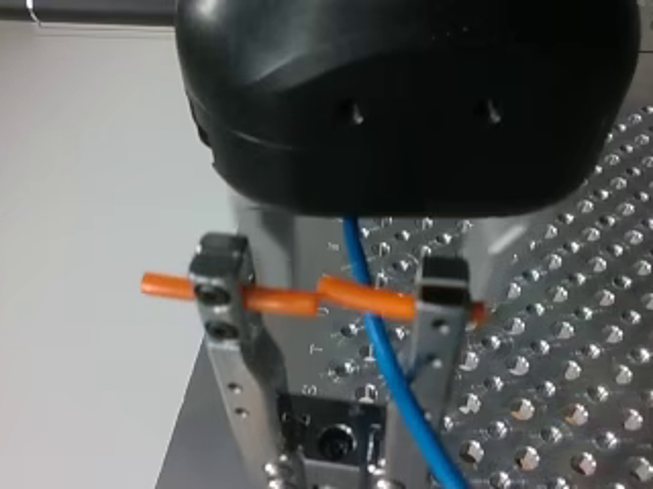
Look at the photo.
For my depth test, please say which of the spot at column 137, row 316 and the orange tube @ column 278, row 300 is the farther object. The spot at column 137, row 316, by depth.
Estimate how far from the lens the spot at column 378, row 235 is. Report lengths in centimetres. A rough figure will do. Close to 31 cm.
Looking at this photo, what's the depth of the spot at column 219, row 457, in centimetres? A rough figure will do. 23 cm from the camera.
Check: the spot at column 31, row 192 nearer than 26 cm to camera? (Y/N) N.
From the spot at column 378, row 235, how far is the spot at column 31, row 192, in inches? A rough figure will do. The distance is about 8 in.
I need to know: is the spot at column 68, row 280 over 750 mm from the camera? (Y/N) N.
